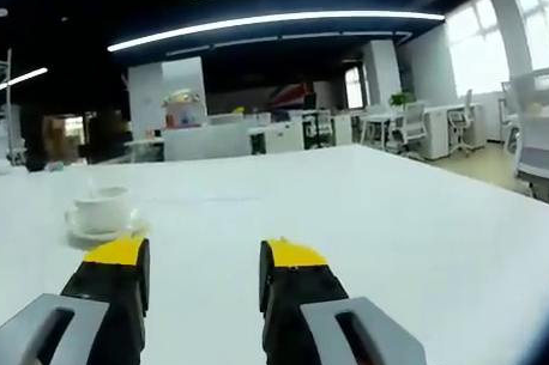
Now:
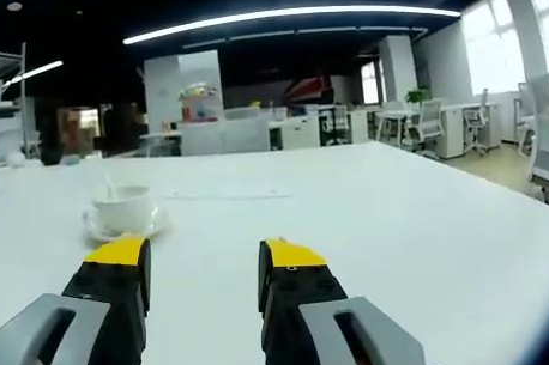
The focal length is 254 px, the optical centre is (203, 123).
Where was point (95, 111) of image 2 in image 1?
[79, 119]
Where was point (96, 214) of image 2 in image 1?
[76, 214]
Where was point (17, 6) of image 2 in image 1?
[3, 12]
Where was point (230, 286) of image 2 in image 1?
[208, 280]
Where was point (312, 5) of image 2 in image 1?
[295, 11]
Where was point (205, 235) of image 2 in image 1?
[185, 234]
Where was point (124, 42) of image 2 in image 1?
[108, 49]
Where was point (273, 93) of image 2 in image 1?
[257, 99]
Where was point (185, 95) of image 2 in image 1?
[169, 102]
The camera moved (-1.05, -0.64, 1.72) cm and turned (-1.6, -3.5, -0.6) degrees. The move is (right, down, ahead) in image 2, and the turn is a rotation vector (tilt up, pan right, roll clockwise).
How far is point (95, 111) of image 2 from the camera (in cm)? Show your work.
Match in image 1: (79, 119)
Lens distortion: too large to triangulate
Depth by eye ≈ 548.6 cm
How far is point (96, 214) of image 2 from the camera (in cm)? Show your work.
Match in image 1: (76, 214)
Lens distortion: too large to triangulate
Depth by eye ≈ 33.2 cm
